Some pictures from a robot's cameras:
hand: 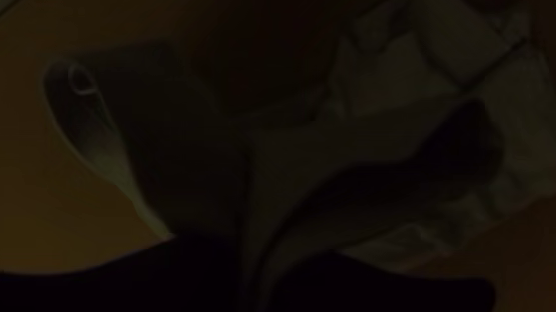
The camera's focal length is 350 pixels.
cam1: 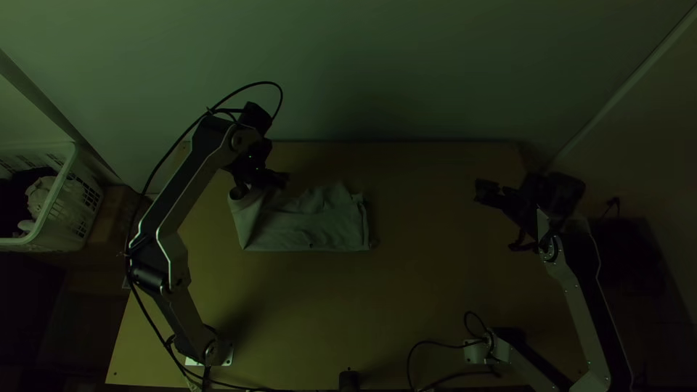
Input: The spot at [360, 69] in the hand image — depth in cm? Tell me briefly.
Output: Maybe 28.2 centimetres.
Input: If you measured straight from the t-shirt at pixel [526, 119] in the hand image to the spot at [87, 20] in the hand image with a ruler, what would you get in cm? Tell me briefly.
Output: Just about 44.4 centimetres.
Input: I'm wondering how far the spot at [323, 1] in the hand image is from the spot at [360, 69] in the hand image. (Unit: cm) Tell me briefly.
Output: Roughly 7.0 centimetres in a straight line.
